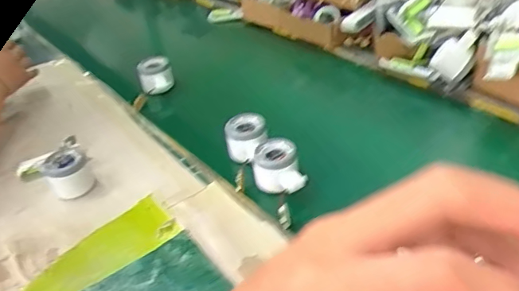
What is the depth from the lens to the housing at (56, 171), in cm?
75.1
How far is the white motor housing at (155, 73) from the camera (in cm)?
94.6
